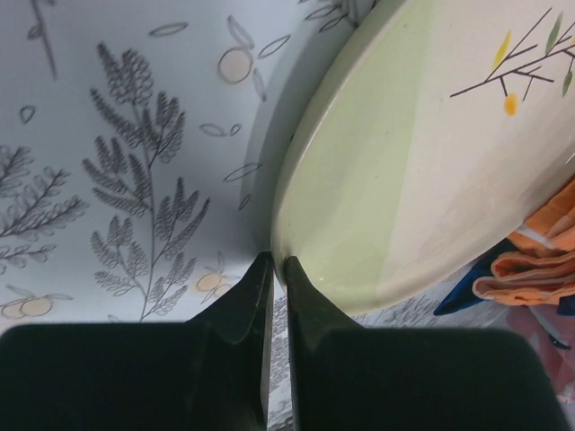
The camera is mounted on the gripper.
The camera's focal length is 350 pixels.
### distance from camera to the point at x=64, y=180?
about 9.0 centimetres

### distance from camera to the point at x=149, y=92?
about 8.5 centimetres

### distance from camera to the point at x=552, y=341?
about 39.9 centimetres

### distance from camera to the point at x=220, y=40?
about 8.4 centimetres

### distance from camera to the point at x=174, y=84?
about 8.6 centimetres

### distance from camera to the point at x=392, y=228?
about 18.0 centimetres

